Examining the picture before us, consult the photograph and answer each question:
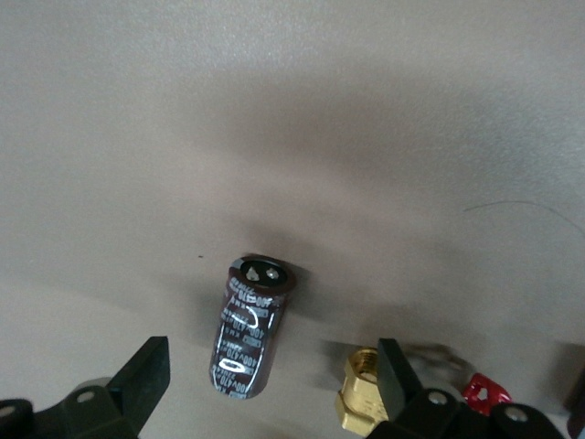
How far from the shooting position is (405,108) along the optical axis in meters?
0.138

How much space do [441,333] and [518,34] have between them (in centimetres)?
13.2

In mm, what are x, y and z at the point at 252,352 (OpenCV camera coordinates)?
(-19, 56, 153)

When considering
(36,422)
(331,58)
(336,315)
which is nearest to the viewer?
(36,422)

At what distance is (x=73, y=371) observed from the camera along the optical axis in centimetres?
20.3

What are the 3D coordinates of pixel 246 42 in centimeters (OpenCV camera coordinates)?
(-1.9, -6.9, 13.4)

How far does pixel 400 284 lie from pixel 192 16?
0.143 m

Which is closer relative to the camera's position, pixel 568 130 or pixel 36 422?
pixel 36 422

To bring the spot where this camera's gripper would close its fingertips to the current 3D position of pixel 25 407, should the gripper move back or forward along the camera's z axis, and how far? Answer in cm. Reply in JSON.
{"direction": "back", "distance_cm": 6.6}

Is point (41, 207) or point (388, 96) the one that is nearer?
point (388, 96)

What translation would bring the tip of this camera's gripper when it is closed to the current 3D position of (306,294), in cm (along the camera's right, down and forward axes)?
(1.6, -2.7, 0.9)

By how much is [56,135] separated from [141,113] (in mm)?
41

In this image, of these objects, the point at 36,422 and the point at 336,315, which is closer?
the point at 36,422

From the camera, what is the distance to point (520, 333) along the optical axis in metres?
0.172

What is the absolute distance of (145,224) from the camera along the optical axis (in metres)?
0.165

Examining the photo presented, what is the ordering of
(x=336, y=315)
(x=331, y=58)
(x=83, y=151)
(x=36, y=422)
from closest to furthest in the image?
(x=36, y=422), (x=331, y=58), (x=83, y=151), (x=336, y=315)

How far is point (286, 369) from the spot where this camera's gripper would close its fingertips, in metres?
0.033

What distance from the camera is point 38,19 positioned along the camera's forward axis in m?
0.136

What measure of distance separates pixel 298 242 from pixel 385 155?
54mm

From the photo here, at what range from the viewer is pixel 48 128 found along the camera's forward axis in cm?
15.2

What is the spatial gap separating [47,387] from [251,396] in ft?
0.447

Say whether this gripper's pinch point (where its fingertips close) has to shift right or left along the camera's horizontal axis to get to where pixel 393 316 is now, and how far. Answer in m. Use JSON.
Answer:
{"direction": "right", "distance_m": 0.059}

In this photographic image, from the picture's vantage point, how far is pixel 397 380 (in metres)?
0.119

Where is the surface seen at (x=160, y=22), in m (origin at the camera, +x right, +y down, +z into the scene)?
(-0.051, -0.076, 0.133)

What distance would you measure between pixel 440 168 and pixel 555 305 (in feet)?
0.292

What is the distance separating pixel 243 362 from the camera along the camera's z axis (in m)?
0.156

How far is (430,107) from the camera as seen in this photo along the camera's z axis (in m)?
0.137
